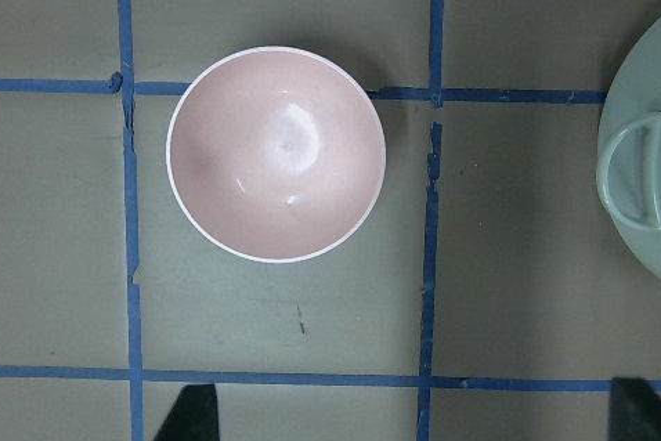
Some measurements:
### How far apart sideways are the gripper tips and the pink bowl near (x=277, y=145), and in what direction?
Left: 78 millimetres.

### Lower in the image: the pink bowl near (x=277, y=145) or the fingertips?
The fingertips.

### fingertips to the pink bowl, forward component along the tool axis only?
340 millimetres.

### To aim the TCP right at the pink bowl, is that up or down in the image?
Up.

